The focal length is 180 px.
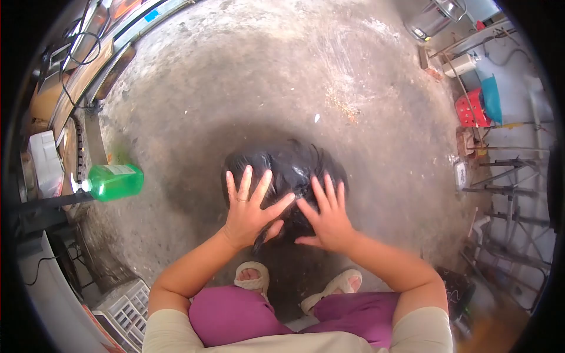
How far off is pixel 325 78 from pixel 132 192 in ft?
2.567

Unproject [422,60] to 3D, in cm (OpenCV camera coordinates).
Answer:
(62.7, -57.4, 48.7)

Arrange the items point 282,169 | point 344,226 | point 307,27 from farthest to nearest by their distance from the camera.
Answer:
point 307,27, point 344,226, point 282,169

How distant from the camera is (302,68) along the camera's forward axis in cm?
49.4

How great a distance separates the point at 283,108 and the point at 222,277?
1.951 ft

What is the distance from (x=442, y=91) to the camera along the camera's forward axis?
0.522m

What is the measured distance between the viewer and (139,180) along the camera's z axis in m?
0.479

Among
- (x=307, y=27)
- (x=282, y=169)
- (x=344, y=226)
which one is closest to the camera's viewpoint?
(x=282, y=169)

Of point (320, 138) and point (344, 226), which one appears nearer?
point (344, 226)

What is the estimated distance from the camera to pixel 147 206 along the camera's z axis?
1.659 ft

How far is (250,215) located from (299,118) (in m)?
0.343

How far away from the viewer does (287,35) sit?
479 millimetres

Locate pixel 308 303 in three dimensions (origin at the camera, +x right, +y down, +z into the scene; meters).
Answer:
(0.083, 0.425, 0.555)

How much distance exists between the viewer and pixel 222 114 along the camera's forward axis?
492mm

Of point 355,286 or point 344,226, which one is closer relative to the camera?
point 344,226

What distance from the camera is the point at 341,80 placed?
19.98 inches

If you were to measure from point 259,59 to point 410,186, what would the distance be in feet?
2.290

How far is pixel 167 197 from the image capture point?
510 millimetres

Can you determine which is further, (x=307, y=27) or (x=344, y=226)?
(x=307, y=27)

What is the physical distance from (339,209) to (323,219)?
1.77 inches

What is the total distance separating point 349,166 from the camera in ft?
1.780

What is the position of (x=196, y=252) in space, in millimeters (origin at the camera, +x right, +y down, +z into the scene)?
(-165, 123, 293)

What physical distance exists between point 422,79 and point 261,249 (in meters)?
0.939
